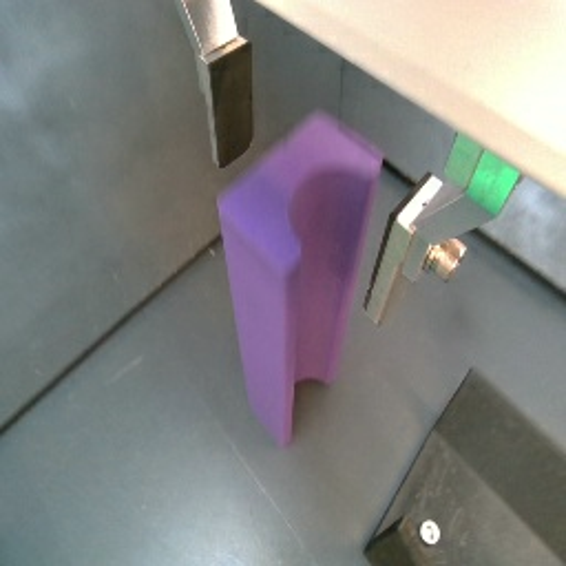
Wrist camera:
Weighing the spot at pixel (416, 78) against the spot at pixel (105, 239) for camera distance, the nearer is the spot at pixel (416, 78).
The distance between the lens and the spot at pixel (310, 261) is 16.8 centimetres.
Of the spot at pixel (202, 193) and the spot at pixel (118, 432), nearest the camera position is the spot at pixel (118, 432).
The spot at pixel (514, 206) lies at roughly 29.4 centimetres from the camera.
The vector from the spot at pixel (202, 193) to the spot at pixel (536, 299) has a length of 29.0 centimetres.
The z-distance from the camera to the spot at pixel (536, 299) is 28.6 centimetres.
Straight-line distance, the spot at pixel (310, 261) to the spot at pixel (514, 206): 23.0 centimetres.
